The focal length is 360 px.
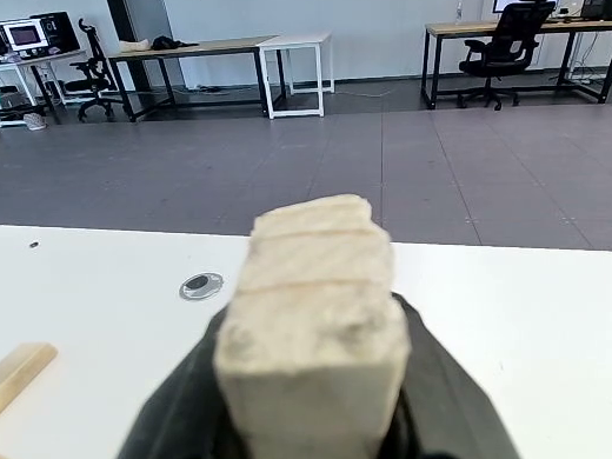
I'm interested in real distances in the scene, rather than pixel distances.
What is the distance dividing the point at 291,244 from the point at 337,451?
3.9 centimetres

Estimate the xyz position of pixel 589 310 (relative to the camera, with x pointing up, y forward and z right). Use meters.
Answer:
(-0.072, 0.300, 0.253)

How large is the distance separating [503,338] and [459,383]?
278 mm

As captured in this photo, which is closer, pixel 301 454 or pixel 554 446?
pixel 301 454

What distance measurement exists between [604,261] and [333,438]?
1.351ft

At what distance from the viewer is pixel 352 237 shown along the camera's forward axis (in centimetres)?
7.2

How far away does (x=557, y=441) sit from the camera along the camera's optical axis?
219 mm

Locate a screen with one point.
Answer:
(27, 32)

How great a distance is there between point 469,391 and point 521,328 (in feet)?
0.953

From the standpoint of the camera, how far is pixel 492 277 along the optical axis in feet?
1.153

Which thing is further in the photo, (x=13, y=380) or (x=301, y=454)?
(x=13, y=380)

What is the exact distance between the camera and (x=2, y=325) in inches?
15.65

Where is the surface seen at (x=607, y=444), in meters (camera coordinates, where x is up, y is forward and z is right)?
(-0.141, 0.211, 0.198)

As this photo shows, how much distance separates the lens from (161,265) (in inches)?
17.74

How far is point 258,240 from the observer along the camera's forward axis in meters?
0.080

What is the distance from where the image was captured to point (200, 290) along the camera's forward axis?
0.401 metres

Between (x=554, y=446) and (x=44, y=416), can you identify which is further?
(x=44, y=416)

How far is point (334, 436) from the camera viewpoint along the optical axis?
0.058 meters
